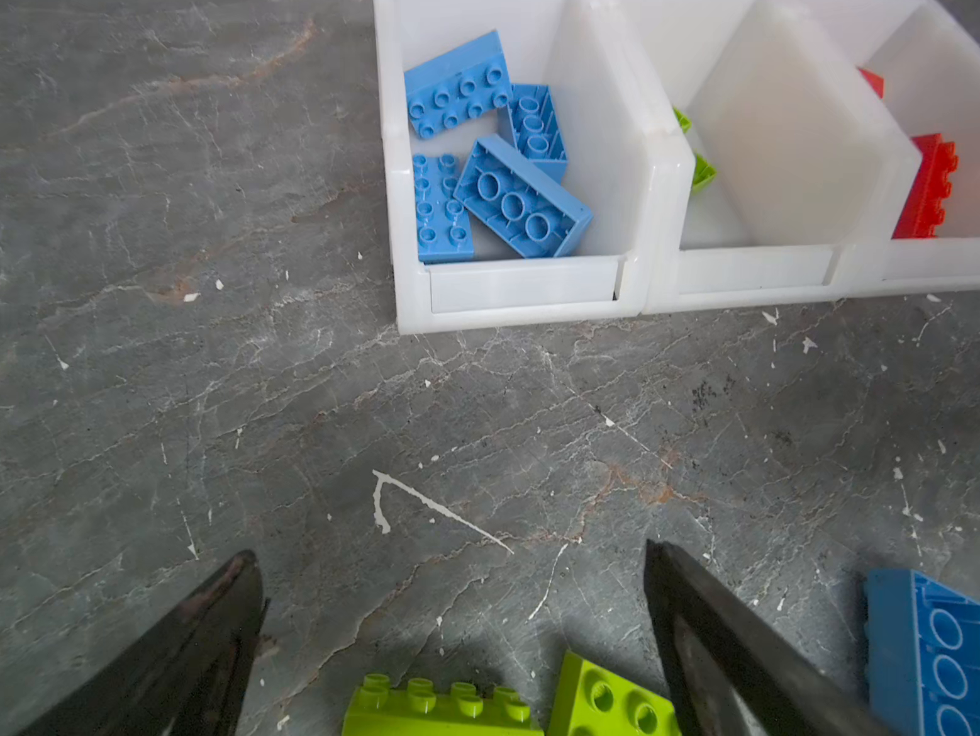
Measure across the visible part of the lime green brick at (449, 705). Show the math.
Actual size ~ 5.8 cm
Opposite edges: (349, 705), (527, 705)
Size in pixels = 527 - 349 = 178 px
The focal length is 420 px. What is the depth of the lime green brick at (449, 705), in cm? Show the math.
Depth = focal length * actual size / size in pixels = 420 * 5.8 / 178 = 13.7 cm
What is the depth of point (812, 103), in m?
0.229
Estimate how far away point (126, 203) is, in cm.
23.3
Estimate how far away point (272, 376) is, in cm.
20.3
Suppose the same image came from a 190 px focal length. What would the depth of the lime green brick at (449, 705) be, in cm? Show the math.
Depth = focal length * actual size / size in pixels = 190 * 5.8 / 178 = 6.2 cm
